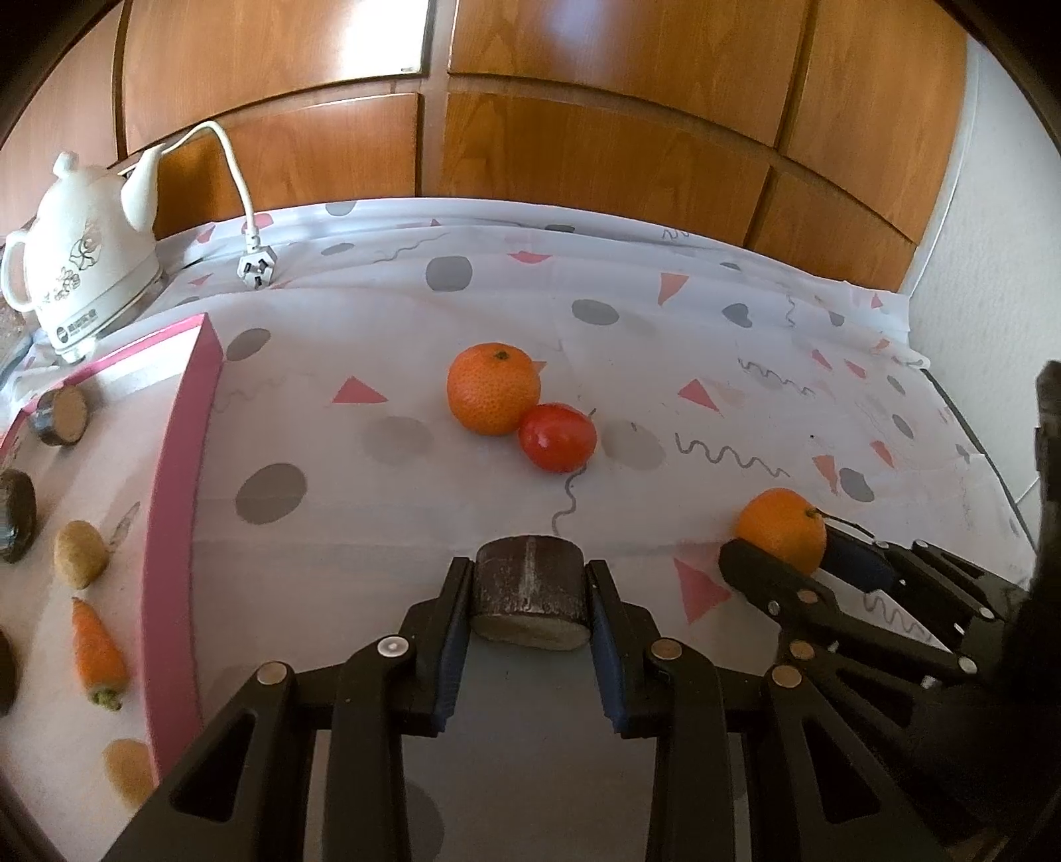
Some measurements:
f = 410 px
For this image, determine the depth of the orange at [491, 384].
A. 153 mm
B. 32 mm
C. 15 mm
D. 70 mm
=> A
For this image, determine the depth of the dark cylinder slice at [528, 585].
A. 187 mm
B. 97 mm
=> B
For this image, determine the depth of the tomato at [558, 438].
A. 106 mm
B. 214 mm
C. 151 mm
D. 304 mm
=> C
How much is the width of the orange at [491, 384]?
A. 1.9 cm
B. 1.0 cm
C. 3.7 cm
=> C
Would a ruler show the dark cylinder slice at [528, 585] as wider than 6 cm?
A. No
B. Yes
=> A
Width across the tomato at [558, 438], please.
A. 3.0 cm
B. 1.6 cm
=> A
